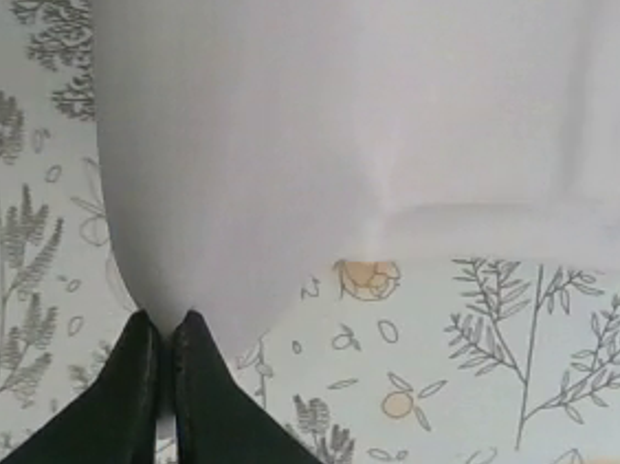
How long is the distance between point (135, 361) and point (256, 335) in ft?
0.476

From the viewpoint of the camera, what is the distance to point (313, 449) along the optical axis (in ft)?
0.904

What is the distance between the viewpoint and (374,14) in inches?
8.88

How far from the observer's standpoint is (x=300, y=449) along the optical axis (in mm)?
87

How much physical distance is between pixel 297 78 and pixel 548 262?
0.091 metres

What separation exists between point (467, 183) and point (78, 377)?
0.419ft

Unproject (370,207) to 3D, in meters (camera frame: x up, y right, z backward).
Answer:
(0.007, 0.016, -0.244)

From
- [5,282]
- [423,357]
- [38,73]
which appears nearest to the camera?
[38,73]

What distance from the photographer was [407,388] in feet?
0.887

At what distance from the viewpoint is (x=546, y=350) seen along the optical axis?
0.886ft

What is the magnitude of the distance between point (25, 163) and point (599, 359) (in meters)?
0.178

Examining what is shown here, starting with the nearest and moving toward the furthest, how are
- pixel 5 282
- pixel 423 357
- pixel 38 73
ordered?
pixel 38 73 < pixel 5 282 < pixel 423 357

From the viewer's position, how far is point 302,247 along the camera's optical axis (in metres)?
0.247

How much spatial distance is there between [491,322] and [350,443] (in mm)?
58

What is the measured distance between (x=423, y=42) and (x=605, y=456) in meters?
0.145

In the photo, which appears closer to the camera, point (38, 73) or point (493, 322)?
point (38, 73)

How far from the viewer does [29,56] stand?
0.222 metres

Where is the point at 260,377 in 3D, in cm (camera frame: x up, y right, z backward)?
(-4.4, -1.5, -26.5)

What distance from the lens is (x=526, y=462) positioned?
28.4cm

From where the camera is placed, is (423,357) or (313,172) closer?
(313,172)

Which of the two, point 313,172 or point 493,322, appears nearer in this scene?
point 313,172

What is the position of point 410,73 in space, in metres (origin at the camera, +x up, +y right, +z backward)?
(0.041, 0.026, -0.232)

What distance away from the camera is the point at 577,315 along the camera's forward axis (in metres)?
0.266
